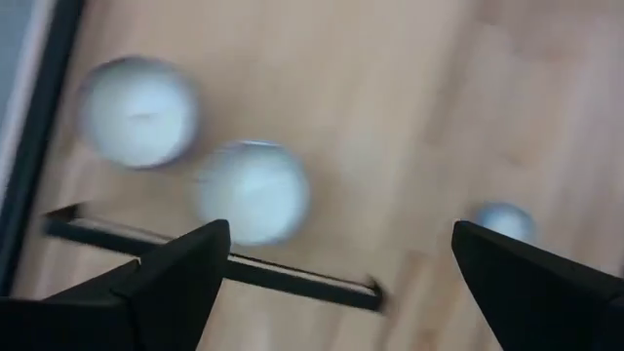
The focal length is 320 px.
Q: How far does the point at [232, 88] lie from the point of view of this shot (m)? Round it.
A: Approximately 0.35 metres.
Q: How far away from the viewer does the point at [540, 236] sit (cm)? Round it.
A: Its depth is about 40 centimetres.
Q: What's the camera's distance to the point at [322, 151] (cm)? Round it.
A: That's 36 centimetres.
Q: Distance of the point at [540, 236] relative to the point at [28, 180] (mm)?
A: 599 millimetres or so.
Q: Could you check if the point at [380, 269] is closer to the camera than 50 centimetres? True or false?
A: true
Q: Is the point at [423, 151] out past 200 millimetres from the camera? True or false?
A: true
